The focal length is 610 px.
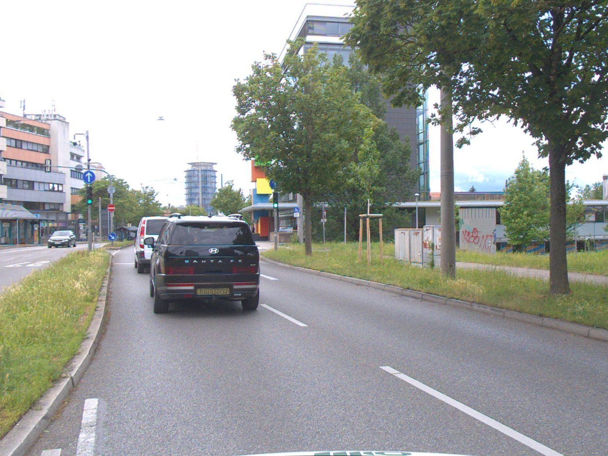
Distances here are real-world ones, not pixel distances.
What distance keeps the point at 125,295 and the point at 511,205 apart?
41320 millimetres

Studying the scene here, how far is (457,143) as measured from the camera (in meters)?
14.2

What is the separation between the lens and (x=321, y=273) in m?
20.2

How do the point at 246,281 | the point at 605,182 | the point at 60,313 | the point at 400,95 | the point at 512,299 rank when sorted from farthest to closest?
1. the point at 605,182
2. the point at 400,95
3. the point at 512,299
4. the point at 246,281
5. the point at 60,313

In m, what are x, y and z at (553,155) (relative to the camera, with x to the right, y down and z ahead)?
(4.76, -1.32, 11.51)

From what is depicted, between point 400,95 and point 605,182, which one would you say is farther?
point 605,182

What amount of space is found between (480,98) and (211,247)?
6.30m

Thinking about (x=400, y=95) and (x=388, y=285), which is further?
(x=388, y=285)

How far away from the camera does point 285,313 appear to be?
36.0 feet

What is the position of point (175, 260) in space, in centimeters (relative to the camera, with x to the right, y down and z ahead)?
(-210, 51, 1012)

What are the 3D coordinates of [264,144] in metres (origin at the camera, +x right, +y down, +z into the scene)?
(-1.82, -3.66, 28.31)

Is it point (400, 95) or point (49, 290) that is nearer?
point (49, 290)

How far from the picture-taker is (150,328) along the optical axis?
9603 millimetres

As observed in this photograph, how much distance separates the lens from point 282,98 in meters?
24.7

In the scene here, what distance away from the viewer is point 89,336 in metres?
7.92

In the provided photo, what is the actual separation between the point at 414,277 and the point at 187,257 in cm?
728

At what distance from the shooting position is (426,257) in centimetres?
1931

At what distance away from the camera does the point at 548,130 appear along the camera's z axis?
10.6 m

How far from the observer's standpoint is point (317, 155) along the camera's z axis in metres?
25.2

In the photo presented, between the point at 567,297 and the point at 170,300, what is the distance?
717 cm

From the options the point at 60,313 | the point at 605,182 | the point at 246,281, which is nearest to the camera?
the point at 60,313

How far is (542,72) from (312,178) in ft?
53.2

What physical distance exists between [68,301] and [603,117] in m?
9.36
